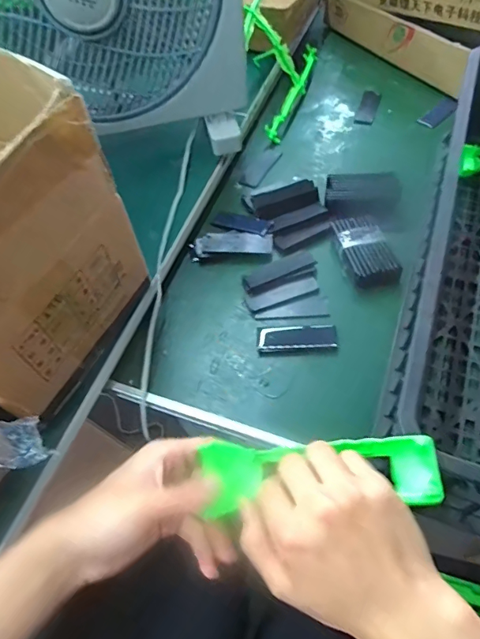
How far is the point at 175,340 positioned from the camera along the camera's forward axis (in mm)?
542

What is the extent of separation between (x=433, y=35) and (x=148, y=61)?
501 mm

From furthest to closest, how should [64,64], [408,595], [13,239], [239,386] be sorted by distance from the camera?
[64,64] → [239,386] → [13,239] → [408,595]

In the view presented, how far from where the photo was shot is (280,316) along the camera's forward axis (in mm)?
556

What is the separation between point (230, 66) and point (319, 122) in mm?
196

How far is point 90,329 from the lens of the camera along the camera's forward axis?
46.9cm

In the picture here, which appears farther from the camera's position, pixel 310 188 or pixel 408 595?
pixel 310 188

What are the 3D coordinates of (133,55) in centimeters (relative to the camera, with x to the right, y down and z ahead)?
(-13.7, -34.2, 58.6)

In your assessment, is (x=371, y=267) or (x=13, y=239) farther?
(x=371, y=267)

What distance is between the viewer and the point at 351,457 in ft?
0.953

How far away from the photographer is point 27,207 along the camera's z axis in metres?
0.331

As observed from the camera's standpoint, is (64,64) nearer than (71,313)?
No

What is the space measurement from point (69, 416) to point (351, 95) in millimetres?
731

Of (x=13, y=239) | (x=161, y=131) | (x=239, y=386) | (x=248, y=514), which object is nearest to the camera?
(x=248, y=514)

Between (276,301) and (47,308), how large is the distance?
27.5cm

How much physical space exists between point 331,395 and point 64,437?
284 millimetres

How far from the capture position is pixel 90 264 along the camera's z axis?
0.423 meters

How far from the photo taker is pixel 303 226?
0.626m

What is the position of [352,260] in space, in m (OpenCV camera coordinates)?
(0.142, -0.074, 0.571)

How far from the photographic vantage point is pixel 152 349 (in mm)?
535

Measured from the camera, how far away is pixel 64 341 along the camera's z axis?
439mm

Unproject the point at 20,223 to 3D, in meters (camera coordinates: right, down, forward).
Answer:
(-0.160, -0.070, 0.330)

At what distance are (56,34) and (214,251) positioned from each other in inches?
12.57
